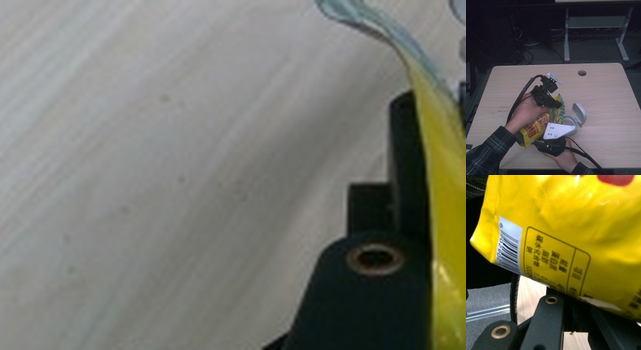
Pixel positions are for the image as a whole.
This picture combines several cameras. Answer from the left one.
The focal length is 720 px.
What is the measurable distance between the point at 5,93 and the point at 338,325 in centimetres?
25.1

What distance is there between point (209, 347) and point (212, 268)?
28 mm

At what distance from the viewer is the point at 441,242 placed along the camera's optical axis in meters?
0.079

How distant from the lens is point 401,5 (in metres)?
0.288

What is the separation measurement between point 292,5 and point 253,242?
0.318ft

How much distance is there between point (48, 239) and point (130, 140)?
0.045 meters

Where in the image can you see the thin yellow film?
(460, 249)

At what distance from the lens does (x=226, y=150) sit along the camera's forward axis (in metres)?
0.284

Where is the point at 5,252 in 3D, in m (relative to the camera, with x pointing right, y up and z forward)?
(-0.079, -0.027, 0.284)

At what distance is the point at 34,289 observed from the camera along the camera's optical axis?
0.281 meters

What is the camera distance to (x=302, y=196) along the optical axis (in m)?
0.279

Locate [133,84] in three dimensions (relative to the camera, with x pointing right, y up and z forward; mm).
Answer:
(-37, 36, 290)

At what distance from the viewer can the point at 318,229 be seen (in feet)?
0.909

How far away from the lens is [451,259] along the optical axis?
0.078 meters

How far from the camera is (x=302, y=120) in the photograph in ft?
0.931
